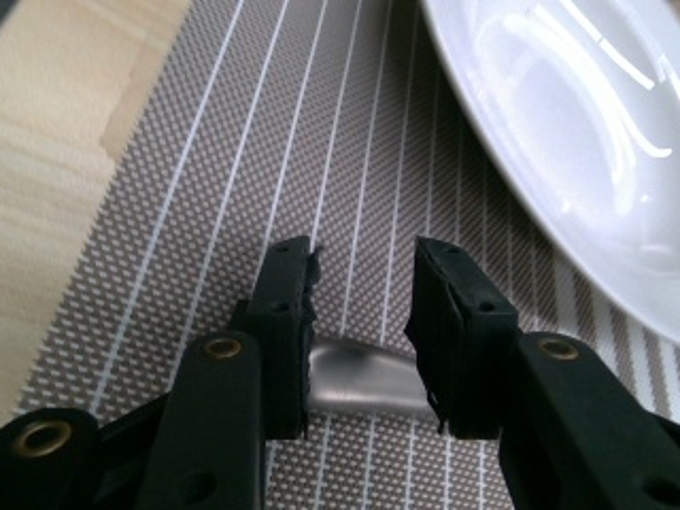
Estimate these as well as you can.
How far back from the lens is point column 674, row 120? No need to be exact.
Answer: Approximately 23 centimetres.
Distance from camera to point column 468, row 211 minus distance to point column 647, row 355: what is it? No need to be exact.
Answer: Approximately -3 centimetres.
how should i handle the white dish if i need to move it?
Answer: grip it gently by the rim and keep it level so it doesn't chip or slip.
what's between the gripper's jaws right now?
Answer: a smooth, shiny silver metal piece
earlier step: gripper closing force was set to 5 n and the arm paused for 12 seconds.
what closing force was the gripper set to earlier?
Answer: the gripper's closing force was set to 5 n.
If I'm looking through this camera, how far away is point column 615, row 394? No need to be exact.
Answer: Approximately 6 centimetres.
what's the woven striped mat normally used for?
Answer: it's normally used to protect the table under dishes at a meal.
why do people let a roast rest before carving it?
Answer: resting helps the meat hold on to its juices when it's cut.
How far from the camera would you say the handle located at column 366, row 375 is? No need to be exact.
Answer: Approximately 9 centimetres.
